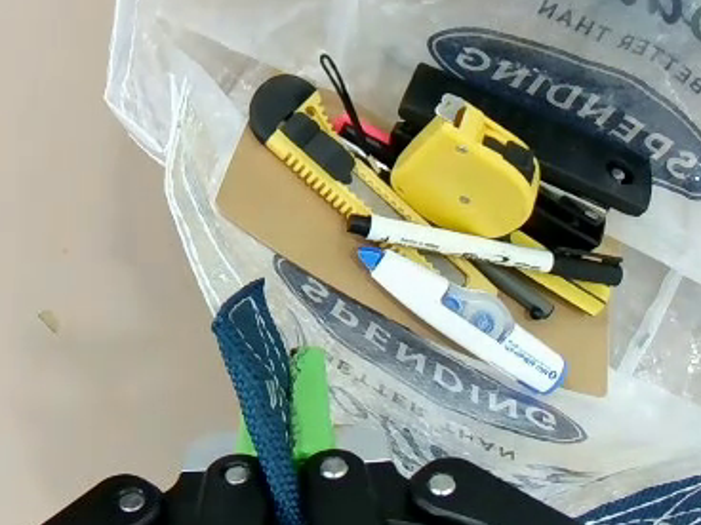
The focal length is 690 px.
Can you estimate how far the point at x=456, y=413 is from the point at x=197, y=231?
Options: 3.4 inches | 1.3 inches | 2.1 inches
3.4 inches
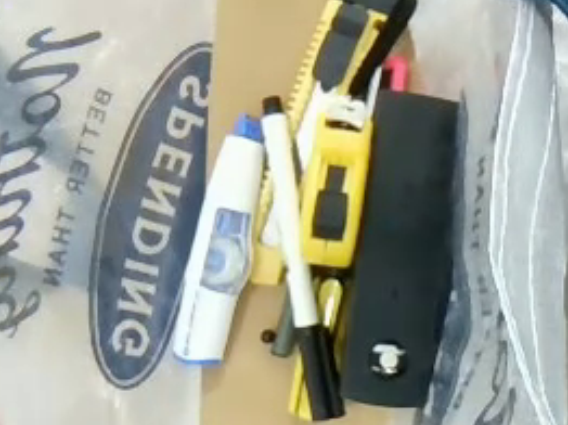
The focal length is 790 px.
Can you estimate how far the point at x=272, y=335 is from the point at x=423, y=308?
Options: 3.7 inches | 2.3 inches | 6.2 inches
2.3 inches
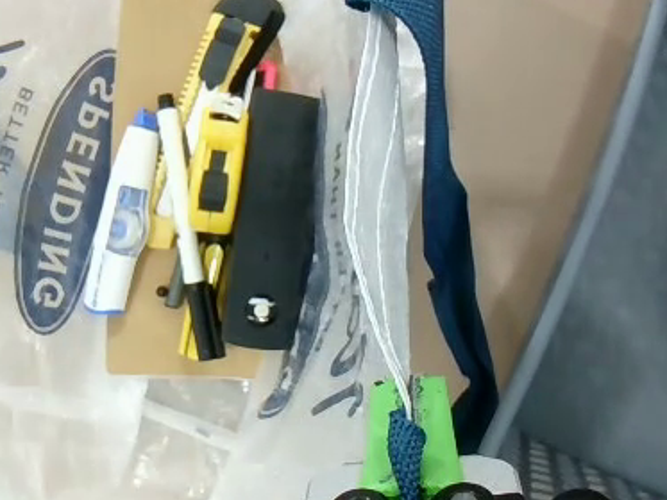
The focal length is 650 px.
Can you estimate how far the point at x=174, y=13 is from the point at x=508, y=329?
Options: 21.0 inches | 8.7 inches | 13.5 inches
8.7 inches
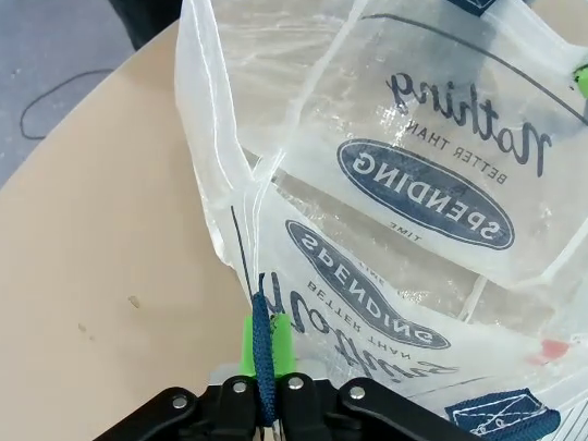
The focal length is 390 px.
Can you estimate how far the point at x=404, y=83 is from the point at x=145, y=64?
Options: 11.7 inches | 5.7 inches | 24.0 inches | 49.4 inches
11.7 inches
